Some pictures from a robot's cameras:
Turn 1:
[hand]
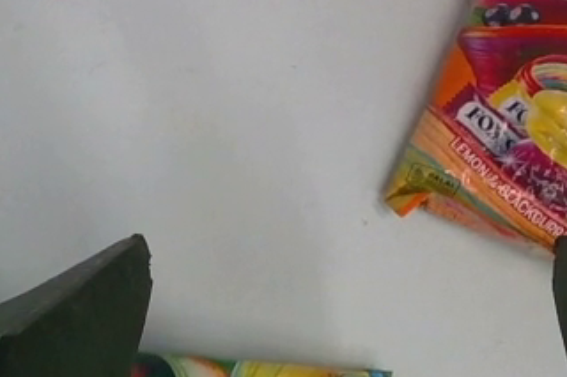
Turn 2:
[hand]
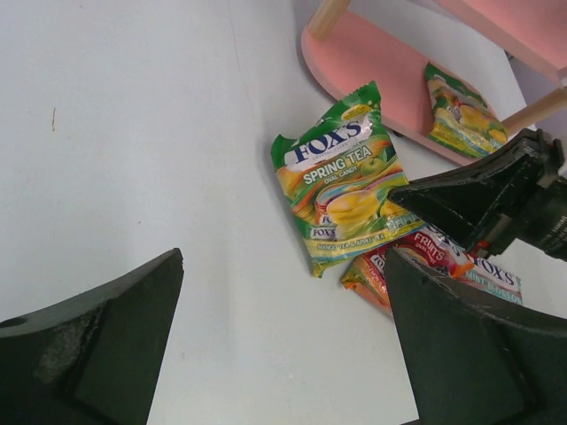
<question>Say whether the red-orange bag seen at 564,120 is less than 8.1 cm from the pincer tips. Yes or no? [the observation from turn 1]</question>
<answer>no</answer>
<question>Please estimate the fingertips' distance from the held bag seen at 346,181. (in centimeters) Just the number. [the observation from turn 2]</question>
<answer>21.6</answer>
